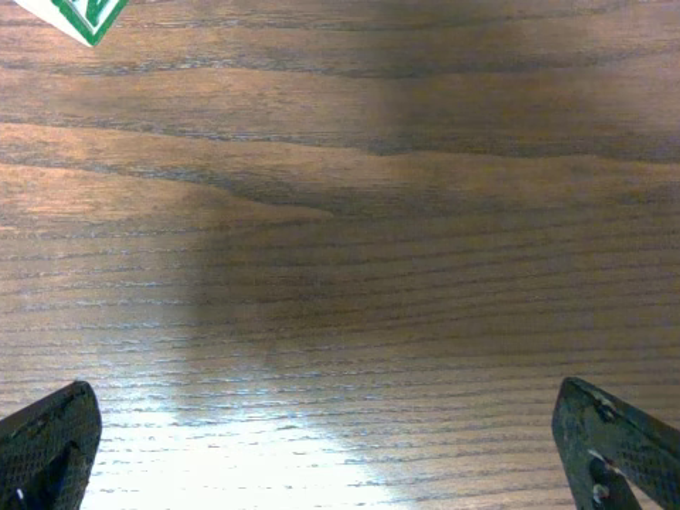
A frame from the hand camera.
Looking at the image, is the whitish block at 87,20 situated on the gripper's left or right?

left

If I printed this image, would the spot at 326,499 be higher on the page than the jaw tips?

no

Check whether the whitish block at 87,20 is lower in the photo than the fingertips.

no

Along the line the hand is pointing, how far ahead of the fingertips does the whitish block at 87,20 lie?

roughly 9.2 cm

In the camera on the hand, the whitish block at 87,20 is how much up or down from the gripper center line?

up: 7.8 cm

